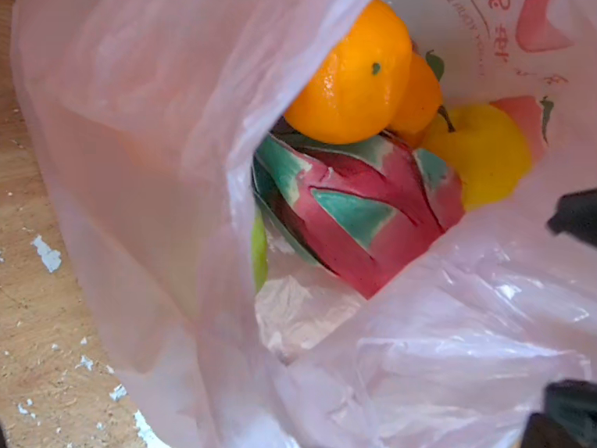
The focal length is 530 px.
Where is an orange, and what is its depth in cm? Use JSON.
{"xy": [348, 103], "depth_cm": 26.1}
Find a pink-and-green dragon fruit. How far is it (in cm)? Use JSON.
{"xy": [363, 204], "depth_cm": 27.6}
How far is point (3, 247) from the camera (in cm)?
28.3
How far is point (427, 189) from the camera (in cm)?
28.2
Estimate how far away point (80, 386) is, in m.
0.283
